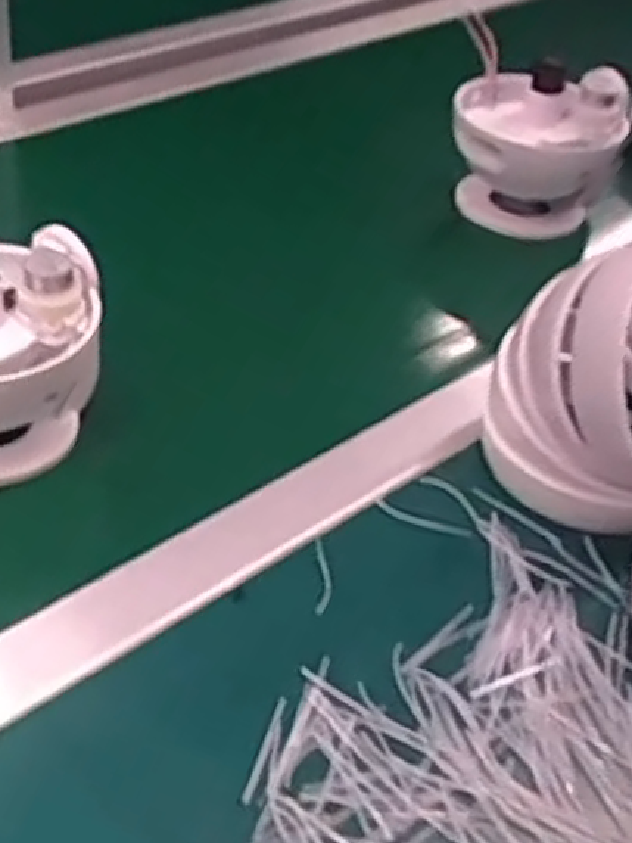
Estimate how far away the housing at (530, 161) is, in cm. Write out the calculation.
Opposite edges: (544, 60), (544, 240)
Actual size ≈ 13.1 cm
Size in the image = 240 − 60 = 180 px
Focal length ≈ 1130 px
Distance = focal length × actual size ÷ size in the image = 1130 × 13.1 ÷ 180 = 82.2 cm
